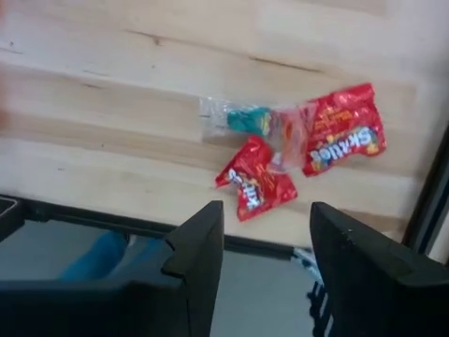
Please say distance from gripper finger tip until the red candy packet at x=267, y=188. 7.2 inches
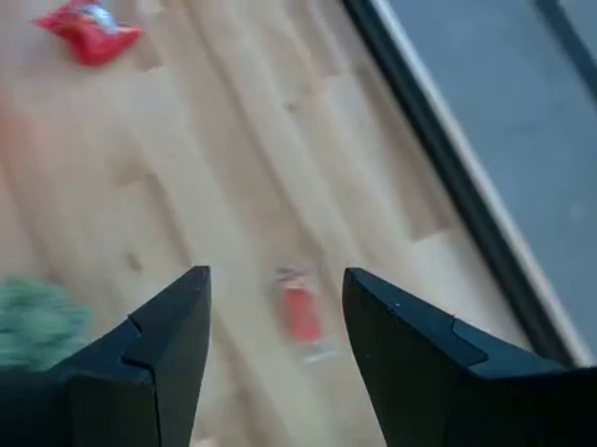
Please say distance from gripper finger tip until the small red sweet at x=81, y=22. 13.8 inches
